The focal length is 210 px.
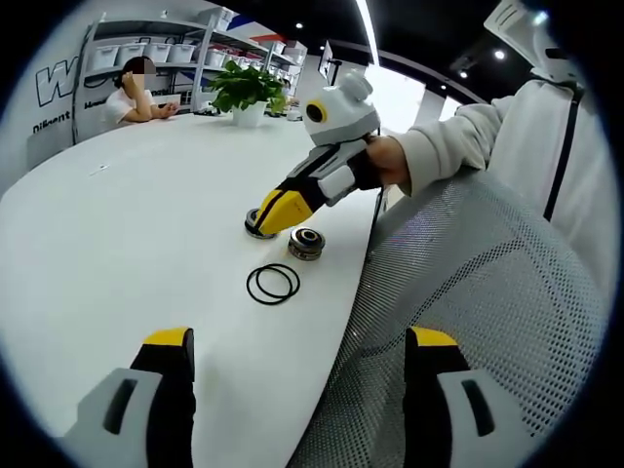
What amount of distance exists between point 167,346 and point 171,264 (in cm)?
13.4

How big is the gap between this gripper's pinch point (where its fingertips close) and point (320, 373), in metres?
0.054

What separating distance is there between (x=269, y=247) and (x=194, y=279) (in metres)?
0.095

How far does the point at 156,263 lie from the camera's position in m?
0.172

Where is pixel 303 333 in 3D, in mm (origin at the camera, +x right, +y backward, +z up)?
(-4, -163, -83)

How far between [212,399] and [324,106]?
0.271 metres

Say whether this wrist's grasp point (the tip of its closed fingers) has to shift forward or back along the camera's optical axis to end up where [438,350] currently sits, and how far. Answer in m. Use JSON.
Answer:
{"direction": "back", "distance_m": 0.044}

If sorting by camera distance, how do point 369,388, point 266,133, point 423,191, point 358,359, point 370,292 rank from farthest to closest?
1. point 266,133
2. point 423,191
3. point 370,292
4. point 358,359
5. point 369,388

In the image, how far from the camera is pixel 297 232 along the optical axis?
243 mm

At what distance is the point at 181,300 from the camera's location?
0.153 metres

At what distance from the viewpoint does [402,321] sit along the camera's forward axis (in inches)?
6.79

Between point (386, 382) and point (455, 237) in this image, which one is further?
point (455, 237)

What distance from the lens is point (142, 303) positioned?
5.30 inches

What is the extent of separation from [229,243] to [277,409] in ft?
0.592

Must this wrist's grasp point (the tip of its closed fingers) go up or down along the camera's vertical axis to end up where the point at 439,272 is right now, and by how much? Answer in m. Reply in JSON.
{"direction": "up", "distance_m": 0.023}

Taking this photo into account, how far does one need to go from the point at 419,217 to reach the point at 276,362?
0.262 m

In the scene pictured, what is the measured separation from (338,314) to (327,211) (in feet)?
0.634

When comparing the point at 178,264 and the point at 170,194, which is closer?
the point at 178,264

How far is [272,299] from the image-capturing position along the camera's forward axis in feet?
0.602

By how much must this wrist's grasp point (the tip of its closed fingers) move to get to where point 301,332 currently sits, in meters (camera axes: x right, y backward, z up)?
(-0.009, -0.049, -0.024)

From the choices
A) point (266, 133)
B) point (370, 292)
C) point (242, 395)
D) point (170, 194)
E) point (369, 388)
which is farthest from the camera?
point (266, 133)

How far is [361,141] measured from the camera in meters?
0.182

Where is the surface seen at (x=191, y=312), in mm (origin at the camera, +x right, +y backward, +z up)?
(-100, -148, -64)

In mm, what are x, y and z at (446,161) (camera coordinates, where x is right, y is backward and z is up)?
(188, -219, 104)

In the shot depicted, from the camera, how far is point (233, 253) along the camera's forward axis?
8.50 inches

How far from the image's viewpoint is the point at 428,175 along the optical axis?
0.752ft

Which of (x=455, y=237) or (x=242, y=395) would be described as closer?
(x=242, y=395)
